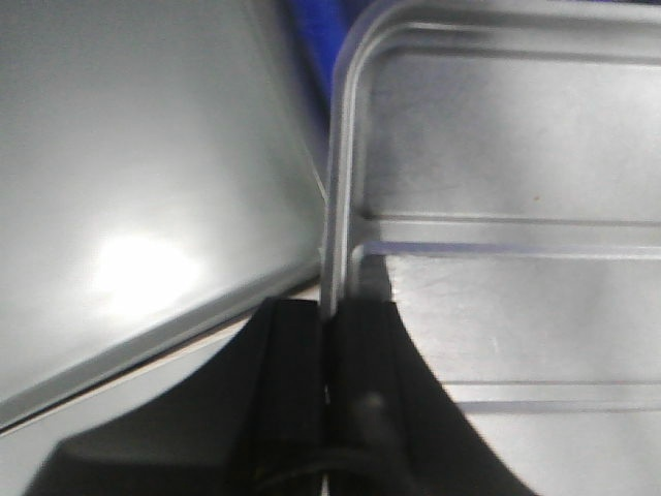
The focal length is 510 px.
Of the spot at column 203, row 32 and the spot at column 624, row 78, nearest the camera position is the spot at column 624, row 78.
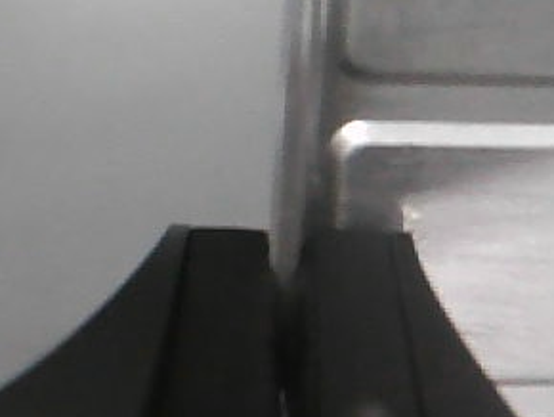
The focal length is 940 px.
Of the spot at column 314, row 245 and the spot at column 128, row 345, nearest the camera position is the spot at column 128, row 345.
